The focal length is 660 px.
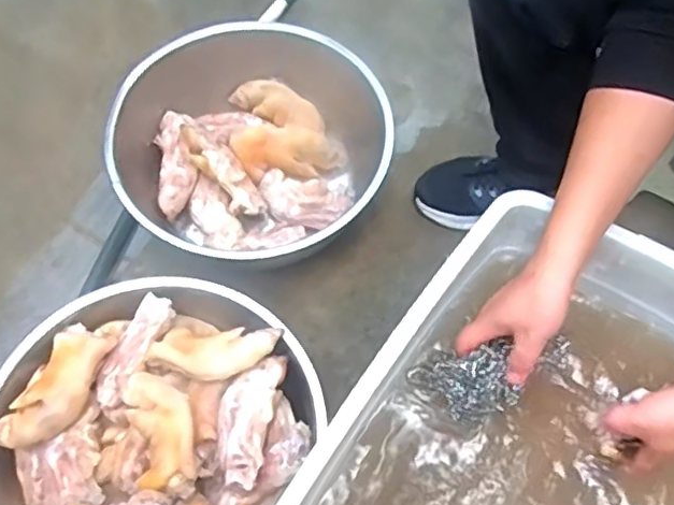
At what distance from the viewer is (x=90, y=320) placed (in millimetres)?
796

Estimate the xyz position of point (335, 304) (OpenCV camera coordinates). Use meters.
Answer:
(-0.001, 0.076, 0.931)

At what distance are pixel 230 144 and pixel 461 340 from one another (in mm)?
513

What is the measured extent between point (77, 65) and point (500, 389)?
85.9 cm

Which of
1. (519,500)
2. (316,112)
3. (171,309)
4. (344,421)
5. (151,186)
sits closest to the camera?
(344,421)

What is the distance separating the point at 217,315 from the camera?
0.830 metres

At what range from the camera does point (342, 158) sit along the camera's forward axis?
1.029 m

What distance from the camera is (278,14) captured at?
1.185m

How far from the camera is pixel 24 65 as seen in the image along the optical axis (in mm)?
1130

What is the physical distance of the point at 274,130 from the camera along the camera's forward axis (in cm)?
103.6

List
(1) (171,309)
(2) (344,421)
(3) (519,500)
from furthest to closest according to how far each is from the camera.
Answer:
(1) (171,309)
(3) (519,500)
(2) (344,421)

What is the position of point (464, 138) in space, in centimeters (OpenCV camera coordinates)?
(20.0, -17.4, 106.7)

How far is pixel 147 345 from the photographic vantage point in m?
0.781

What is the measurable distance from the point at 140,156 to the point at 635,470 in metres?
0.747

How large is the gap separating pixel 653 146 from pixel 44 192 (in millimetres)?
818

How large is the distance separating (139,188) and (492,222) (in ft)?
1.660

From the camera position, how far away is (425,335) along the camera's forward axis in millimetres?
682

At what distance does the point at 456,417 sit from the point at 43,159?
2.419 ft

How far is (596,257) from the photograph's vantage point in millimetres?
685

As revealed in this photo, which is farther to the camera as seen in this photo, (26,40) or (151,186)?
(26,40)

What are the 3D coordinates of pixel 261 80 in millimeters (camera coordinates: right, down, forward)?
(-115, -260, 1057)

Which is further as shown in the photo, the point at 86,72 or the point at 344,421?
the point at 86,72

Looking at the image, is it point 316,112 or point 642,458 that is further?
point 316,112
